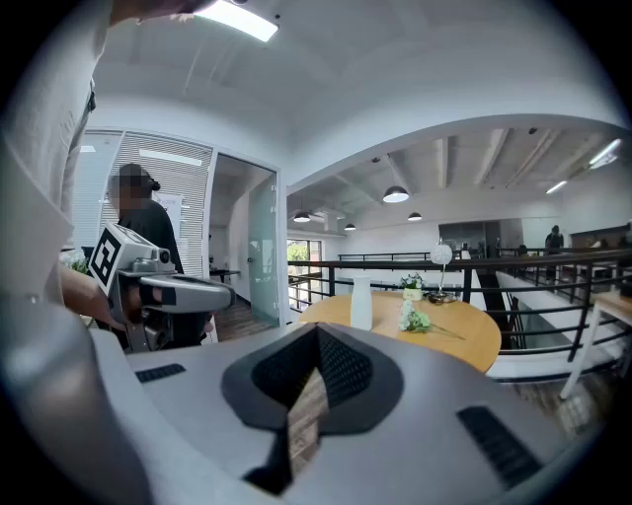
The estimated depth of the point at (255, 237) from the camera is 232.8 cm.
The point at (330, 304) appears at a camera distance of 89.0 cm.
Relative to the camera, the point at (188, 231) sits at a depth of 116.6 cm.
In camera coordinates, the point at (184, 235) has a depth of 114.0 cm.
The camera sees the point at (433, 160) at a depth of 306.1 cm.
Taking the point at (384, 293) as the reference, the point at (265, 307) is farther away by 106.7 cm.
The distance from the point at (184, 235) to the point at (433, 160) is 531.4 cm.
